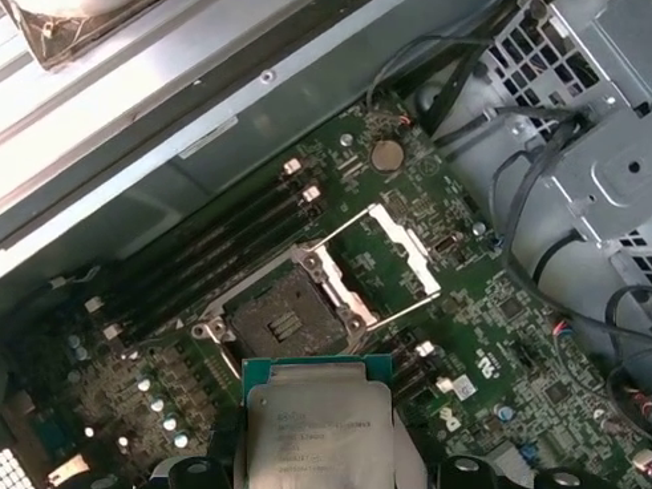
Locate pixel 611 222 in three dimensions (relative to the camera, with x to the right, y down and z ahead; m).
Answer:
(0.136, -0.011, 0.260)

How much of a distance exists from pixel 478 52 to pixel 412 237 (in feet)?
0.422

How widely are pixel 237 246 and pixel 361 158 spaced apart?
0.318 feet

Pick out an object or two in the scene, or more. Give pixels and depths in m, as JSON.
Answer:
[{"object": "cpu cover", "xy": [410, 243], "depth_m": 0.326}]

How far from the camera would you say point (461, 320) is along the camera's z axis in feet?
1.106

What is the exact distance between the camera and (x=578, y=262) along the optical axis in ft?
1.164

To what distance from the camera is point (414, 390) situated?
1.064ft

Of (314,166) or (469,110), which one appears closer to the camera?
(314,166)

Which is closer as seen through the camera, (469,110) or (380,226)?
(380,226)

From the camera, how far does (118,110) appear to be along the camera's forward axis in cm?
35.4

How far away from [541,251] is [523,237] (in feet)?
0.047

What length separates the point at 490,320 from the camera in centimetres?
33.8

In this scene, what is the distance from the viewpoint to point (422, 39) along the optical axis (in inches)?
11.98

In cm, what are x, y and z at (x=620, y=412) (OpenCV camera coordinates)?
(17.4, 9.9, 32.5)

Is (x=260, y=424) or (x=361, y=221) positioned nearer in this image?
(x=260, y=424)

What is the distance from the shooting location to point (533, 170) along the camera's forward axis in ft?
0.905

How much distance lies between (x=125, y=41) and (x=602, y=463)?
1.366 ft

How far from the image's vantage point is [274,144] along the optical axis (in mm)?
313
